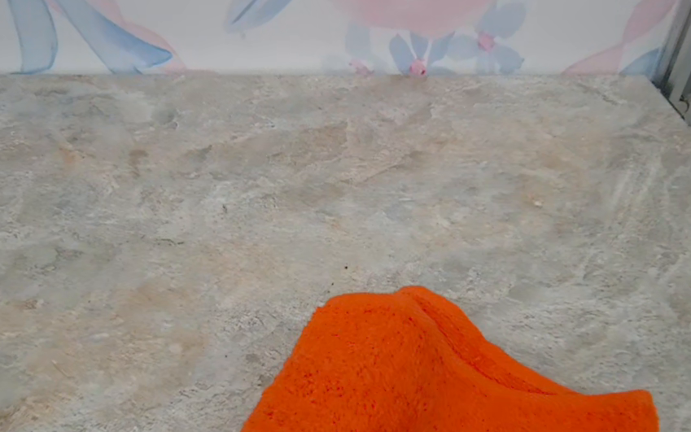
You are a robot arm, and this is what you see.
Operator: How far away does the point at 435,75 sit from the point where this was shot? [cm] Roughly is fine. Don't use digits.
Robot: forty-six centimetres
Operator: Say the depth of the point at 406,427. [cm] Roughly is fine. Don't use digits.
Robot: seventeen centimetres
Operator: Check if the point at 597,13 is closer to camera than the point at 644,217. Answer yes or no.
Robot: no
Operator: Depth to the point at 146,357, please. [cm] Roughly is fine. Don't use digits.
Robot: twenty-four centimetres
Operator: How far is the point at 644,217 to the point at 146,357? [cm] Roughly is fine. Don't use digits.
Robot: twenty-eight centimetres
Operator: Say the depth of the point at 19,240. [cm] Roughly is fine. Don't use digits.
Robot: thirty centimetres
